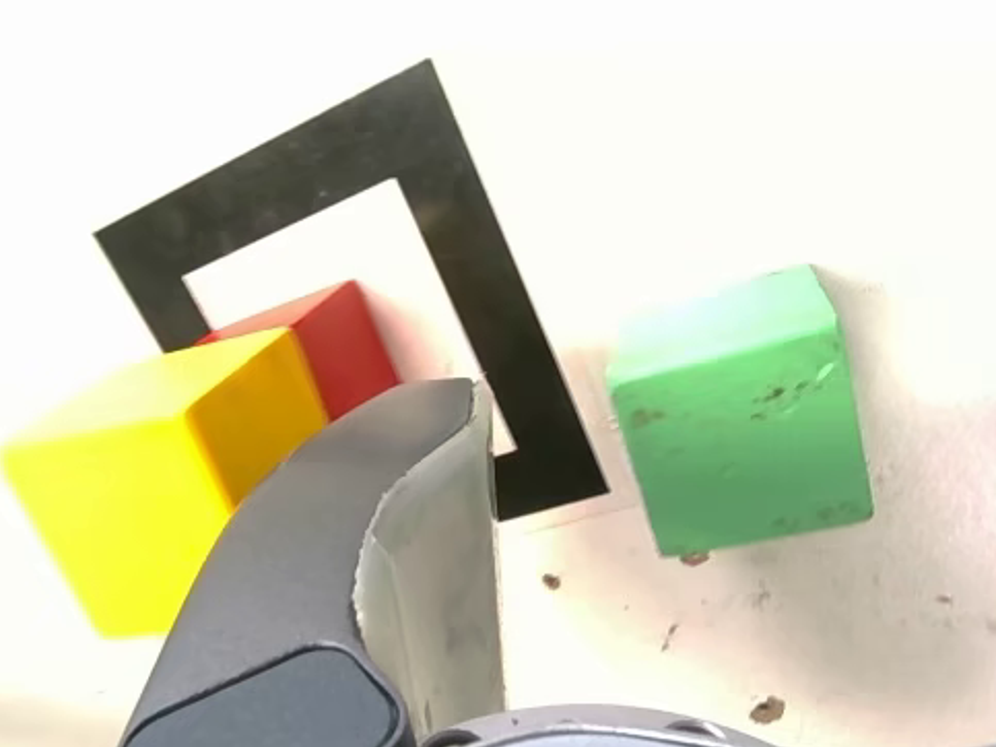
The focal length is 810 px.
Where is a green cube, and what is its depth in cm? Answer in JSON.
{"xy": [731, 384], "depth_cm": 14.1}
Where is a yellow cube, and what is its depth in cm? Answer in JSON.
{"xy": [130, 477], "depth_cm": 12.7}
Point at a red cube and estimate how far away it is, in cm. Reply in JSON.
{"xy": [333, 322], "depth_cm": 17.5}
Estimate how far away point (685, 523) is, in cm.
15.5
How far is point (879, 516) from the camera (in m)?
0.19
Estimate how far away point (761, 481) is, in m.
0.15
